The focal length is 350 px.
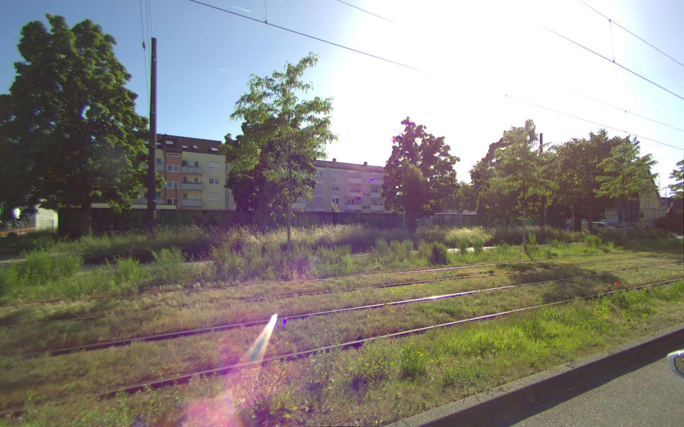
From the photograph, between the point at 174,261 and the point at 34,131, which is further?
the point at 34,131

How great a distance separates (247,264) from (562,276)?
27.4 feet

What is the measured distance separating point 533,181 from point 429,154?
49.3 ft

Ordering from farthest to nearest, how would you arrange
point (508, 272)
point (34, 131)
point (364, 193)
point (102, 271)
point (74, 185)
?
point (364, 193), point (34, 131), point (74, 185), point (508, 272), point (102, 271)

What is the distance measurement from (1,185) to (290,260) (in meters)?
16.2

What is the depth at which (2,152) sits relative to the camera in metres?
16.7

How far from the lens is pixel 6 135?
16556 mm

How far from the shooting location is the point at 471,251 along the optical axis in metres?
14.5

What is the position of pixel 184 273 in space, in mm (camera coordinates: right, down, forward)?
(-3953, 1355, 8637)

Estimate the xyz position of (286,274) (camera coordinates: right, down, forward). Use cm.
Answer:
(-153, 147, 926)

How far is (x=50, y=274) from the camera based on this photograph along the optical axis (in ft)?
26.2

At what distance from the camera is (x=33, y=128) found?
60.7 feet

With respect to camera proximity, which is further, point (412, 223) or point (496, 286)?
point (412, 223)

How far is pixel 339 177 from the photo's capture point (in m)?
78.0

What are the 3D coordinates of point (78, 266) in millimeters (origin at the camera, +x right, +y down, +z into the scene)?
(-6595, 1194, 8677)

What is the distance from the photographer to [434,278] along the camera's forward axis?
27.9 feet

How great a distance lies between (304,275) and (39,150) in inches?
691

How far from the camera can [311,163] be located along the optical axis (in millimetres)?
24670

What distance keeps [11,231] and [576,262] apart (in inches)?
1068

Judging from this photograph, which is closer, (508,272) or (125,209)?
(508,272)

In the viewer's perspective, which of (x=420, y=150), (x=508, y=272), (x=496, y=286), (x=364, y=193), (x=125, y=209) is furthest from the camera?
(x=364, y=193)

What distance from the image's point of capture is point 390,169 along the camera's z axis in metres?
33.5

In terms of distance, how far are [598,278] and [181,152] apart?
64550 millimetres
